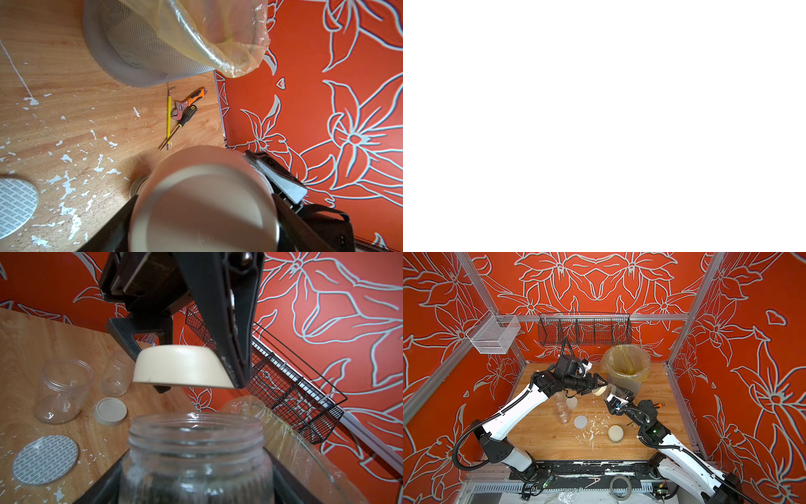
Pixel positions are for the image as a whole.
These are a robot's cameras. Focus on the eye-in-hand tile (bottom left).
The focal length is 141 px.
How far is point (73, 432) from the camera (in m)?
0.322
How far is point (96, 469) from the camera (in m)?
0.301
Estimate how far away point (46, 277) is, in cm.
48.3
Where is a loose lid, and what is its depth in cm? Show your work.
Location: (110, 411)
Opposite edges: (105, 425), (115, 398)
Size in pixels = √((115 - 105)² + (425 - 398)²) = 29 px
Real size ≈ 8.1 cm
Depth = focal length × real size / size in pixels = 141 × 8.1 / 29 = 39.4 cm
